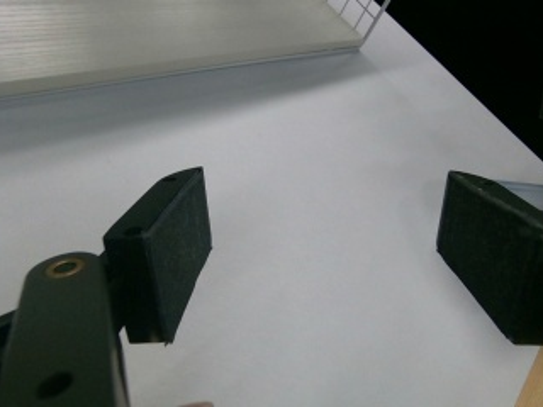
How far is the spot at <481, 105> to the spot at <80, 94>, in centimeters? 45.8 centimeters
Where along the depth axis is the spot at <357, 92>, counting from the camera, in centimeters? 36.0 centimeters
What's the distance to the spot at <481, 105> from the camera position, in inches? 18.2 inches
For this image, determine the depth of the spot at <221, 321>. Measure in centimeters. 18.6 centimeters
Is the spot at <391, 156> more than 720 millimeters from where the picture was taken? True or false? false
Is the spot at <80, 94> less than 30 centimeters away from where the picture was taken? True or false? true
